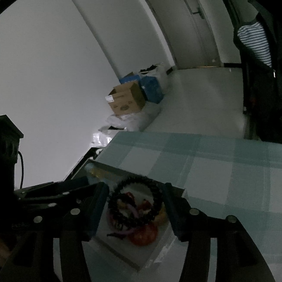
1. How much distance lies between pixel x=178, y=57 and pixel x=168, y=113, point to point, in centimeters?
~153.3 centimeters
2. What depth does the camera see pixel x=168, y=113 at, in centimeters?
~116.3 centimeters
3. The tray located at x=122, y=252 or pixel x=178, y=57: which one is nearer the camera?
The tray located at x=122, y=252
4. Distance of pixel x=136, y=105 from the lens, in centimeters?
~106.1 centimeters
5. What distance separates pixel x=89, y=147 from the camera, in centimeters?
~108.1 centimeters
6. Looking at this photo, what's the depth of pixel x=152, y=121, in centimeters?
~114.8 centimeters
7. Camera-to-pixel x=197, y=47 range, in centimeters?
~164.7 centimeters
